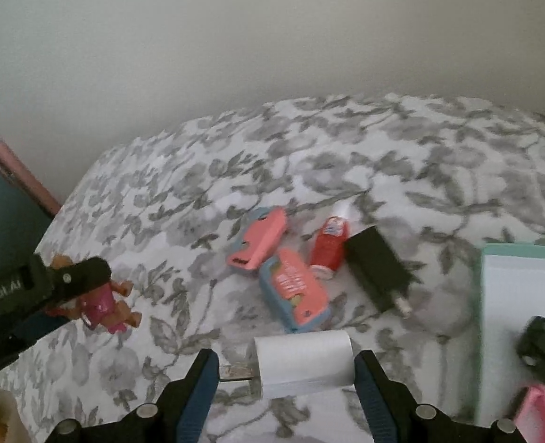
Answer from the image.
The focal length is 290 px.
camera proximity the white rectangular wall charger @ (x=301, y=363) vs point (x=418, y=194) ... The white rectangular wall charger @ (x=301, y=363).
the white rectangular wall charger @ (x=301, y=363) → the grey floral bedspread @ (x=325, y=158) length ... 0.275 metres.
nearer the camera, the grey floral bedspread @ (x=325, y=158) or point (x=479, y=297) ... Point (x=479, y=297).
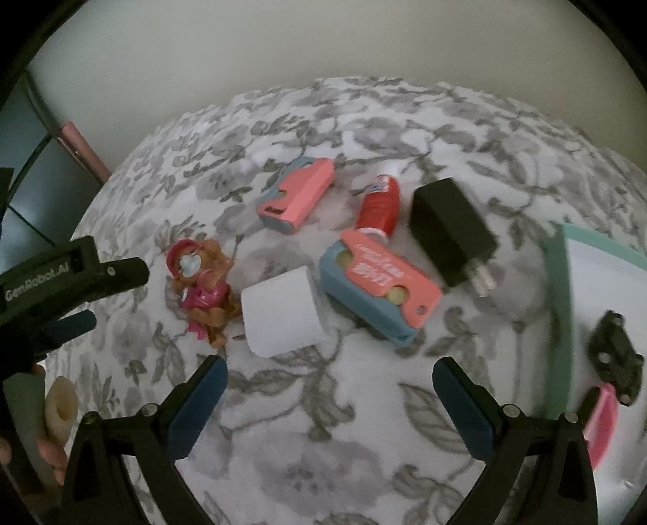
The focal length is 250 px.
point (x=250, y=218) → the black charger @ (x=451, y=230) length ... 0.158 metres.
nearer the camera, point (x=241, y=88) or the larger pink-and-blue box @ (x=379, y=288) ... The larger pink-and-blue box @ (x=379, y=288).
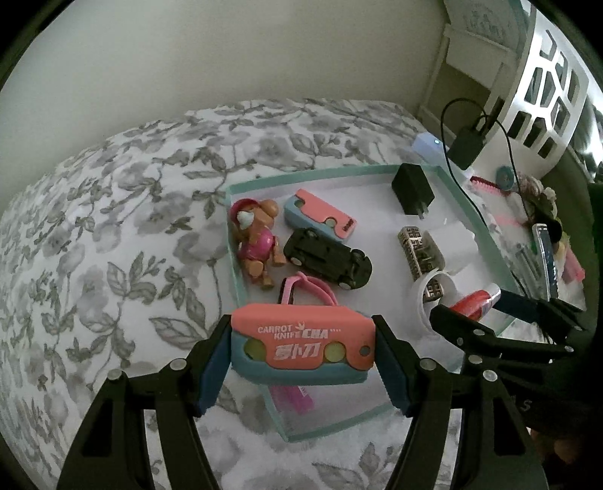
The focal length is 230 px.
the black toy car @ (x=326, y=258) → point (x=393, y=446) length ... 0.175 metres.
nearer the camera, the black toy car @ (x=326, y=258) or the teal-rimmed tray @ (x=332, y=172) ... The black toy car.
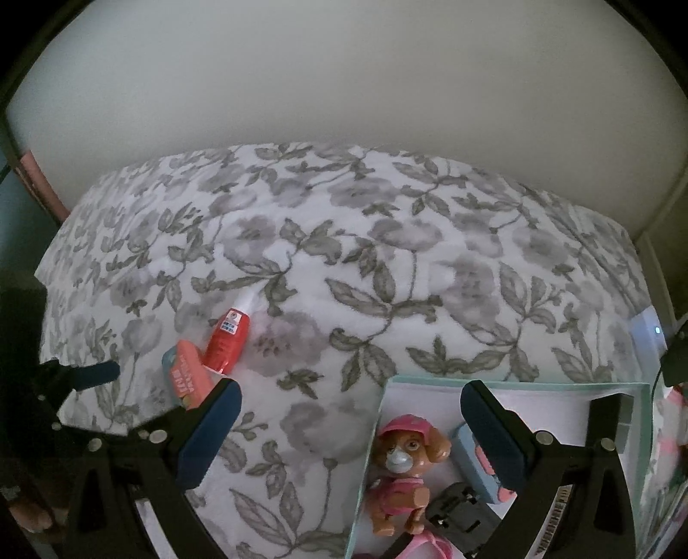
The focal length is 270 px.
the tube @ (x=226, y=340) → point (x=310, y=100) length ... 0.350 metres.
nearer the camera, the tube @ (x=226, y=340) or the mint-rimmed tray @ (x=515, y=388) ... The mint-rimmed tray.
